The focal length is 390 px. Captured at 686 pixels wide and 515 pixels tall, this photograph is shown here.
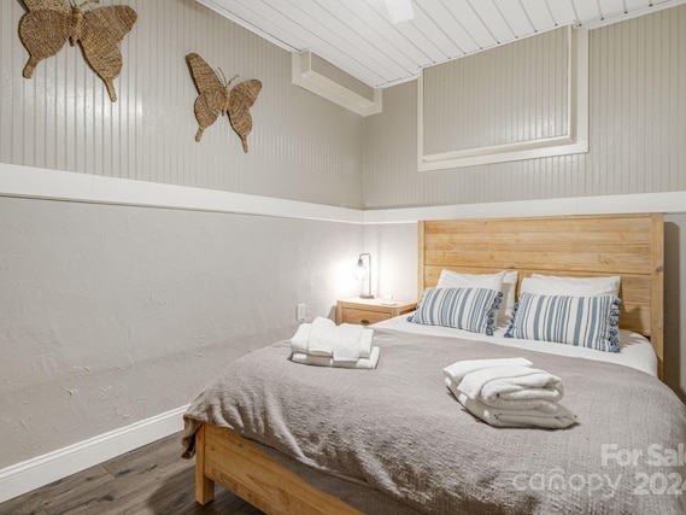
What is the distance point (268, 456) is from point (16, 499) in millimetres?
1209

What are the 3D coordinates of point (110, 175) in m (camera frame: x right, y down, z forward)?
(-1.21, -0.43, 2.04)

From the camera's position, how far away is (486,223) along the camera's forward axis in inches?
120

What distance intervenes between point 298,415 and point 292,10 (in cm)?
240

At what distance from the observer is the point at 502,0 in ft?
7.89

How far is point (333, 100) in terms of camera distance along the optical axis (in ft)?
11.4

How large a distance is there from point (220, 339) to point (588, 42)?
318cm

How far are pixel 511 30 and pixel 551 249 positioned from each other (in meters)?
1.55

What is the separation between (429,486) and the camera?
1.11 m

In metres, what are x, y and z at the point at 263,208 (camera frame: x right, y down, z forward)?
(-0.57, -0.36, 2.84)

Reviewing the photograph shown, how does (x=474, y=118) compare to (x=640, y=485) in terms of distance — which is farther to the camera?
(x=474, y=118)

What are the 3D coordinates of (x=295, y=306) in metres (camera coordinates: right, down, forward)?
(-0.38, 0.39, 3.13)

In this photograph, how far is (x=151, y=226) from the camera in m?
2.22

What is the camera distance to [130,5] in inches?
82.3

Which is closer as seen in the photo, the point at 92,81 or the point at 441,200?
the point at 92,81

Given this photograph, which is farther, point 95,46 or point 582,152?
point 582,152

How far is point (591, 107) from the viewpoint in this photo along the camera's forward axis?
107 inches

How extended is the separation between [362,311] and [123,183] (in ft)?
6.63

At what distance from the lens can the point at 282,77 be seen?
300 centimetres

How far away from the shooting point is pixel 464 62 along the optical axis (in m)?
3.12

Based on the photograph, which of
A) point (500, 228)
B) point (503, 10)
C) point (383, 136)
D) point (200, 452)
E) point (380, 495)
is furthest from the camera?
point (383, 136)

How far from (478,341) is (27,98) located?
2445 millimetres

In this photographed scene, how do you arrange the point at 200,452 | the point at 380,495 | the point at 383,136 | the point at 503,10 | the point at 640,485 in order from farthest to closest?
the point at 383,136 > the point at 503,10 > the point at 200,452 > the point at 380,495 > the point at 640,485
